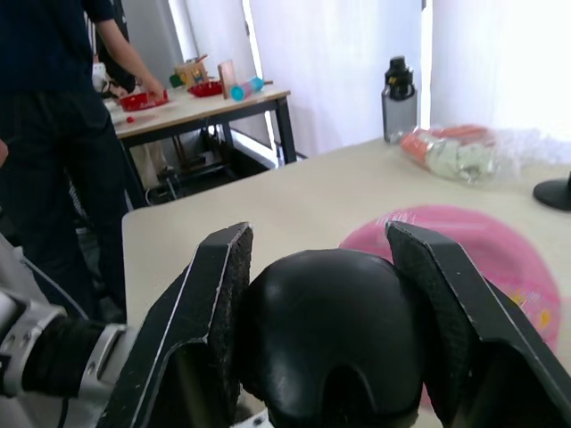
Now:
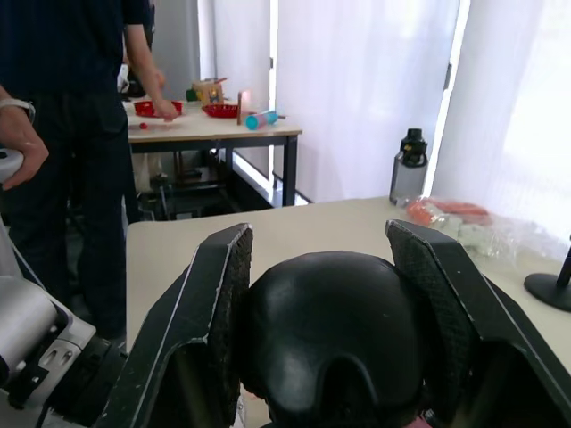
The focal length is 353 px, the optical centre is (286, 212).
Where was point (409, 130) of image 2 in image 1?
[391, 61]
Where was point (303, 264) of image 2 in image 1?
on the gripper
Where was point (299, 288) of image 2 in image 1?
on the gripper
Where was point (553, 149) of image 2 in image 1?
[549, 45]
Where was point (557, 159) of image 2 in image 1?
[555, 55]
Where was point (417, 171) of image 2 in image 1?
[407, 103]
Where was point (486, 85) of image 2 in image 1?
out of view
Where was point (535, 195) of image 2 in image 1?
[537, 101]
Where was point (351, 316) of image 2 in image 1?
on the gripper
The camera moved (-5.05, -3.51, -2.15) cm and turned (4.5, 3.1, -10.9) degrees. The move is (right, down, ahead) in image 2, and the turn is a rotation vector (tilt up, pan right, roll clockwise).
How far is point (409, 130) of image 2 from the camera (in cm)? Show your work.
Same point in image 1: (391, 61)
Lens distortion: small
Corrected for the turn = (391, 61) rotated by (-4.5, -3.1, 10.9) degrees = (391, 114)
Parallax in x = 391 - 409 = -18 px
Pixels from centre = 391 - 286 = 105 px
Depth = (focal length * move right - pixels from centre * move ahead) / parallax = (353 * (-5.05) - 105 * (-2.15)) / (-18) = (-1782.65 - (-225.75)) / (-18) = -1556.9 / (-18) = 86.5 cm
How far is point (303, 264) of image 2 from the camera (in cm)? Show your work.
Same point in image 1: it moves with the camera, so can't triangulate
Depth ~ 7.8 cm
